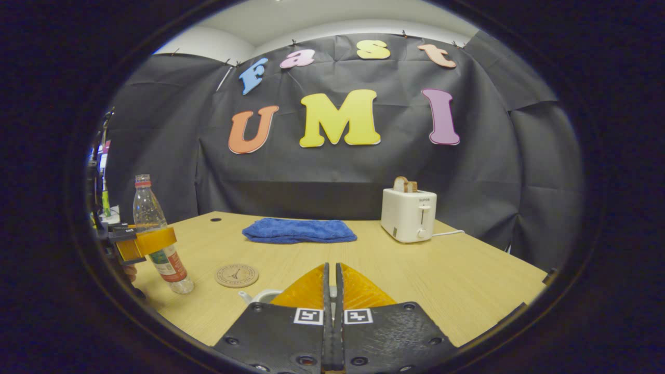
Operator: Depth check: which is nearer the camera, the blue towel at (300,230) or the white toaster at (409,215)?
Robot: It's the white toaster.
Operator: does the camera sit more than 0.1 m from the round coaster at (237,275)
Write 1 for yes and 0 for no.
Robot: 1
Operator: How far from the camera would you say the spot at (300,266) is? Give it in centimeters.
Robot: 34.7 cm, roughly.
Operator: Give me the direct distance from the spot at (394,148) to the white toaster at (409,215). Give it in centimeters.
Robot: I get 35.4 cm.
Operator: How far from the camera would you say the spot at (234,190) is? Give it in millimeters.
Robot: It's about 848 mm away.
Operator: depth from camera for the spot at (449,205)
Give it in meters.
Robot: Approximately 0.641 m.
